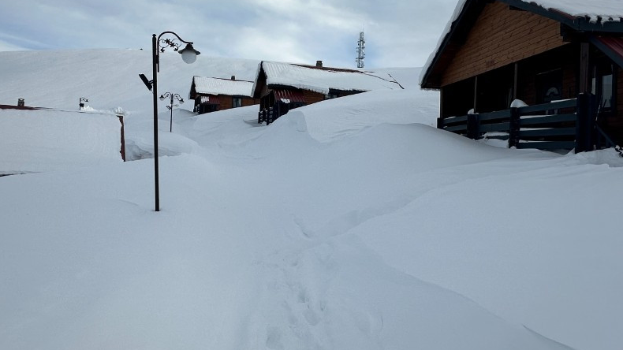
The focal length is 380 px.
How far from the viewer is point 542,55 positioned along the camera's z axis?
464 inches

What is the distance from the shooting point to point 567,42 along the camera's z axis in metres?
8.78

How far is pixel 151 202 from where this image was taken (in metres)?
8.16

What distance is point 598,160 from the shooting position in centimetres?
722

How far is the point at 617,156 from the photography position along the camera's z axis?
7.13 m

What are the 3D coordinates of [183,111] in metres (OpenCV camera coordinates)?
(-15.45, -7.64, 43.94)

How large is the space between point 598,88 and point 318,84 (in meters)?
22.0

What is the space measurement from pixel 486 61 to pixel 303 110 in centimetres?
947

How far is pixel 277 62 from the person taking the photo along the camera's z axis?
33.4 metres

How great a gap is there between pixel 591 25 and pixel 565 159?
2.89m

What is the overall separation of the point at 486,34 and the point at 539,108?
4.28 m

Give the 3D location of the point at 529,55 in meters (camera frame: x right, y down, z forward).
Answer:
(5.98, -3.32, 10.41)

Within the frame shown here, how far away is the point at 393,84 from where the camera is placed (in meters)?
35.7

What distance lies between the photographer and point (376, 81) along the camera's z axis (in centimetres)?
3388

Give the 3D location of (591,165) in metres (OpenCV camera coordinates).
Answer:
(4.91, -0.19, 6.90)

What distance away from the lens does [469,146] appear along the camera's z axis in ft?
36.0
